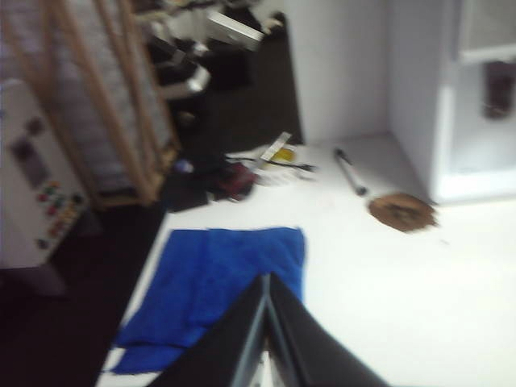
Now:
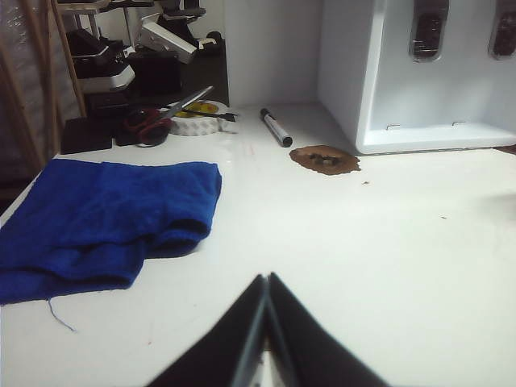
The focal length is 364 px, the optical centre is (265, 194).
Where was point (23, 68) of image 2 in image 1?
[116, 91]
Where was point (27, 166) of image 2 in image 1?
[127, 178]
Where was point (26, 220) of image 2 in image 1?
[161, 293]
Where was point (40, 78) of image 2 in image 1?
[130, 98]
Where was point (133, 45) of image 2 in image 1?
[203, 40]
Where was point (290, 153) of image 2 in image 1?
[367, 204]
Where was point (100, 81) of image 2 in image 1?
[179, 87]
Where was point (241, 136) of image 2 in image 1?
[319, 184]
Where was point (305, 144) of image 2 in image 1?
[381, 191]
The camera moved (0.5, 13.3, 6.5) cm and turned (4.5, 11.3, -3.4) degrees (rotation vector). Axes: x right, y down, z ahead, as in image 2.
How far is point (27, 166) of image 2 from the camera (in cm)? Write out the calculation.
Match in image 1: (127, 178)
Lens distortion: small
With the camera's turn undone = (127, 178) rotated by (-4.5, -11.3, 3.4) degrees = (38, 195)
Parallax in y = 195 − 166 = 29 px
Pixels from centre = 195 − 194 = 1 px
Depth = (focal length × move down − pixels from centre × move ahead) ÷ parallax = (364 × 13.3 − 1 × 6.5) ÷ 29 = (4841.2 − 6.5) ÷ 29 = 4834.7 ÷ 29 = 166.7 cm
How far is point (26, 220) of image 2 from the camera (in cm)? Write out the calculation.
Match in image 1: (161, 293)
Lens distortion: small
With the camera's turn undone = (161, 293) rotated by (-4.5, -11.3, 3.4) degrees = (66, 325)
Parallax in y = 325 − 220 = 105 px
Pixels from centre = 325 − 194 = 131 px
Depth = (focal length × move down − pixels from centre × move ahead) ÷ parallax = (364 × 13.3 − 131 × 6.5) ÷ 105 = (4841.2 − 851.5) ÷ 105 = 3989.7 ÷ 105 = 38.0 cm
